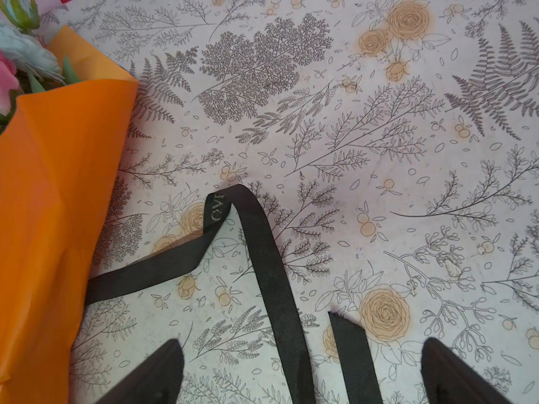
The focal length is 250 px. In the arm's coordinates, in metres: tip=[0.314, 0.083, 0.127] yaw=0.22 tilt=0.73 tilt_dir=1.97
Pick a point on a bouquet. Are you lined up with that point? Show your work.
Bouquet: at (31, 191)
Where the gripper would land if lowered straight down: (321, 314)
Gap right in the picture ~ -0.213 m
Gap up in the picture ~ 0.089 m
Picture right, in the arm's axes = (cos(yaw), sin(yaw)) = (cos(0.22), sin(0.22)) = (0.976, 0.218)
Picture up, in the arm's axes = (-sin(yaw), cos(yaw)) = (-0.218, 0.976)
Move = gap right * picture right + gap up * picture up = -0.213 * (0.976, 0.218) + 0.089 * (-0.218, 0.976) = (-0.227, 0.040) m
Goal = tip + move = (0.314, 0.083) + (-0.227, 0.040) = (0.087, 0.123) m
Distance to move = sqrt((-0.227)**2 + 0.040**2) = 0.230 m
Lined up (within 0.02 m)? 0.230 >= 0.02, so no
